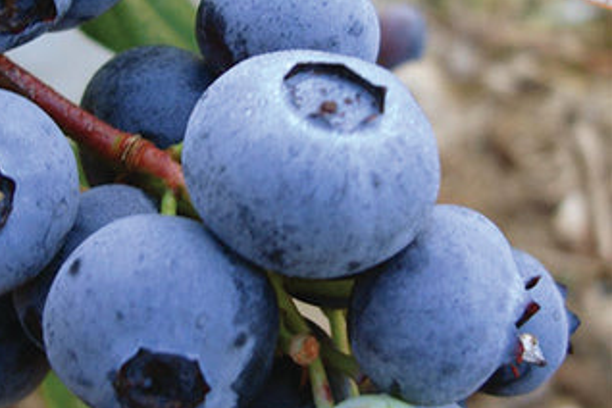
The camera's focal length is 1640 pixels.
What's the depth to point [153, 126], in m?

Roughly 0.140 m from the viewpoint.

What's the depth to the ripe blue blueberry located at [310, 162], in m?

Roughly 0.114 m from the viewpoint.

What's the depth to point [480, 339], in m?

Roughly 0.120 m from the viewpoint.

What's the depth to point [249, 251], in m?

Roughly 0.118 m from the viewpoint.

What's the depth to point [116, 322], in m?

Roughly 0.117 m from the viewpoint.

